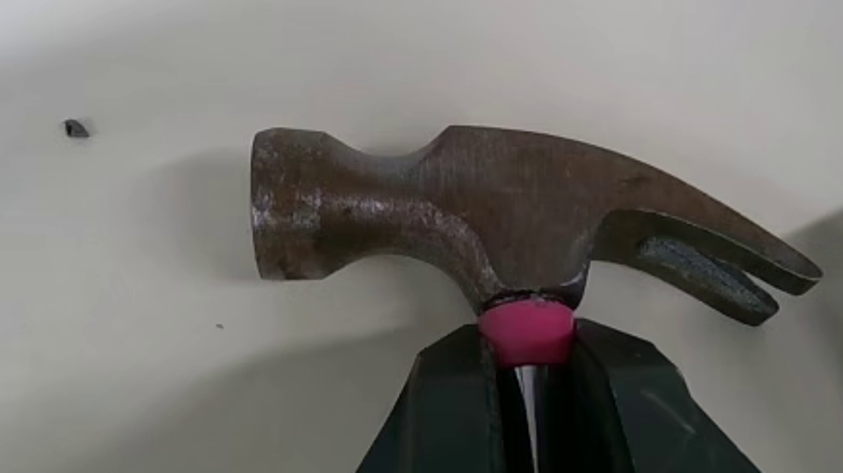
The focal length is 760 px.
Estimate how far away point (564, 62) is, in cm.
13.8
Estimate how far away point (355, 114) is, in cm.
13.0
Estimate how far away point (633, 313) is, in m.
0.115
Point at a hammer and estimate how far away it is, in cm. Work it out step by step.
Location: (496, 201)
Edge pixels: (253, 230), (814, 265)
Span in the image = √((814 − 253)² + (265 − 230)²) = 562 px
Actual span ≈ 7.8 cm
Distance = focal length × actual span ÷ span in the image = 760 × 7.8 ÷ 562 = 10.5 cm
